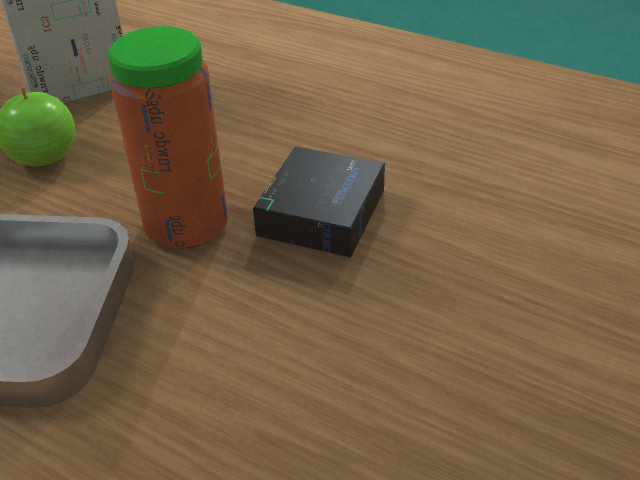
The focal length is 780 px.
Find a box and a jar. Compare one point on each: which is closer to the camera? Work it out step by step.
Box: at (320, 201), depth ≈ 55.4 cm
Jar: at (169, 134), depth ≈ 49.2 cm
Compare the depths: 49.2 < 55.4
Closer: jar
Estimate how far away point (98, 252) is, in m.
0.557
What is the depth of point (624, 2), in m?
2.652
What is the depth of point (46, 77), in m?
0.699
